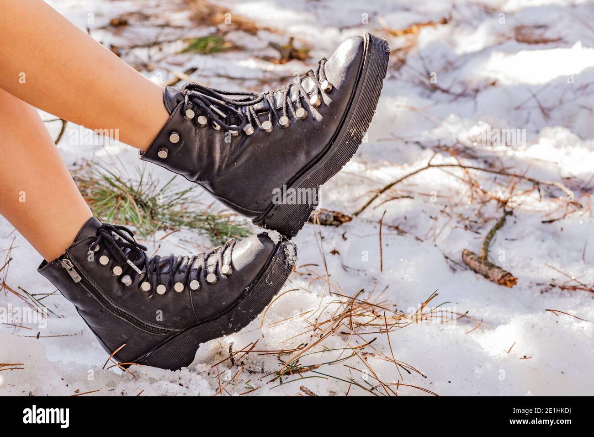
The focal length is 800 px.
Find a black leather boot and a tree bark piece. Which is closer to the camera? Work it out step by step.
Black leather boot: pixel (167, 291), depth ≈ 100.4 cm
Tree bark piece: pixel (488, 269), depth ≈ 117.1 cm
Comparison: 100.4 < 117.1
Closer: black leather boot
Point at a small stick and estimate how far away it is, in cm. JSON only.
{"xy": [467, 167], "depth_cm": 132.1}
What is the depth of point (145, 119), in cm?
94.8
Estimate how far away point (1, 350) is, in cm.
97.2
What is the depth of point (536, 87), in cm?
172.1
